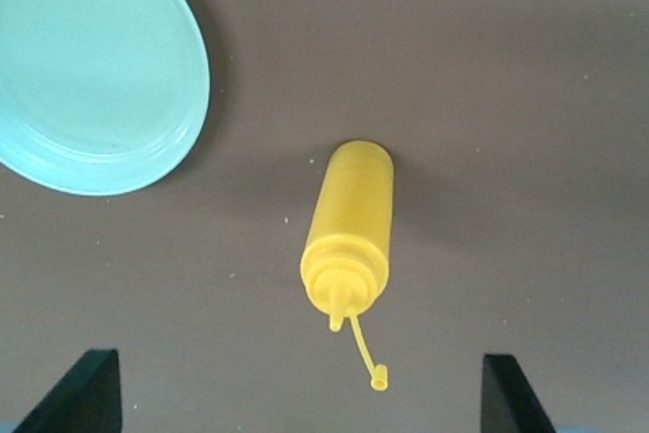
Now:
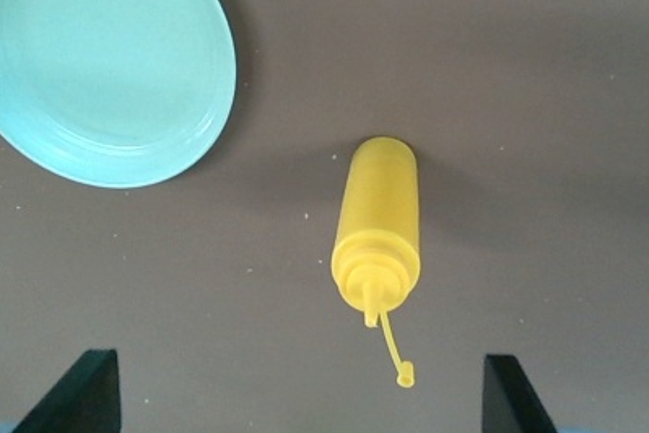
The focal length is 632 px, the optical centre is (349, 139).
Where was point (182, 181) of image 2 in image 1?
[162, 188]
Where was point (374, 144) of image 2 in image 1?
[350, 147]
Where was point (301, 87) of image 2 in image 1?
[276, 92]
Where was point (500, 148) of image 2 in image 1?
[476, 150]
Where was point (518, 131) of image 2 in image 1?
[493, 132]
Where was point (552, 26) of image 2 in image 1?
[523, 27]
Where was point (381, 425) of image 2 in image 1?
[368, 428]
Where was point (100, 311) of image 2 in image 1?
[85, 318]
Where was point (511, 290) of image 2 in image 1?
[493, 291]
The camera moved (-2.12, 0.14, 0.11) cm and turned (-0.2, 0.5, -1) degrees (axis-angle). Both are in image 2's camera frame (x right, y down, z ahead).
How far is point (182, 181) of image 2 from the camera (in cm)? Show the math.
Match in image 1: (162, 188)
Lens distortion: small
Corrected for the turn = (162, 188) rotated by (0.2, -0.5, 1) degrees = (155, 183)
Parallax in x = 155 - 182 = -27 px
Pixels from centre = 155 - 349 = -194 px
Depth = (focal length * move right - pixels from centre * move ahead) / parallax = (632 * (-2.12) - (-194) * 0.11) / (-27) = (-1339.84 - (-21.34)) / (-27) = -1318.5 / (-27) = 48.8 cm
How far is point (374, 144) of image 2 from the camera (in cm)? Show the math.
Match in image 1: (350, 147)
Lens distortion: small
Corrected for the turn = (350, 147) rotated by (0.2, -0.5, 1) degrees = (344, 145)
Parallax in x = 344 - 374 = -30 px
Pixels from centre = 344 - 349 = -5 px
Depth = (focal length * move right - pixels from centre * move ahead) / parallax = (632 * (-2.12) - (-5) * 0.11) / (-30) = (-1339.84 - (-0.55)) / (-30) = -1339.29 / (-30) = 44.6 cm
